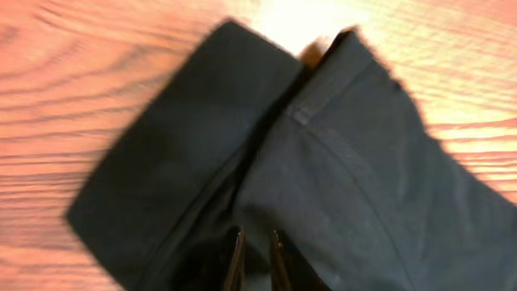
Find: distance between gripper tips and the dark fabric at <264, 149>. 67 millimeters
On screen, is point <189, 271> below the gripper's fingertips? yes
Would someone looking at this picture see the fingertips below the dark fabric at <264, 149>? yes
